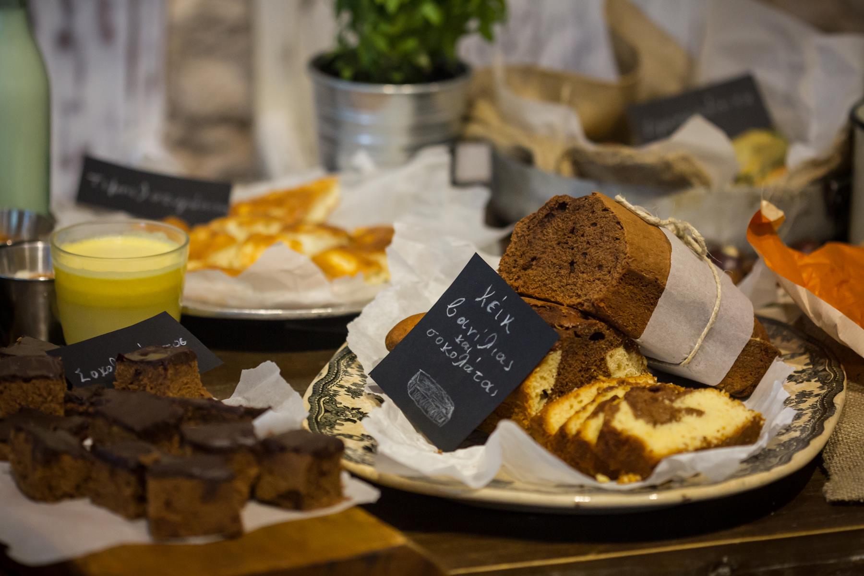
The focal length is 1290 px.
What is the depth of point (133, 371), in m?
0.768
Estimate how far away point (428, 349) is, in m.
0.794
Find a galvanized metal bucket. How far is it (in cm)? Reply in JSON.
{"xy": [384, 116], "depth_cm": 119.2}
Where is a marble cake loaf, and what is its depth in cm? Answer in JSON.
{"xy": [610, 273], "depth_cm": 78.3}
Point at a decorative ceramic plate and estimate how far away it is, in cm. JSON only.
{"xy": [504, 491], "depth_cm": 70.3}
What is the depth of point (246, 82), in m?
1.435
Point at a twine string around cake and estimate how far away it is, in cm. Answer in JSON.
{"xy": [696, 248], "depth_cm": 82.8}
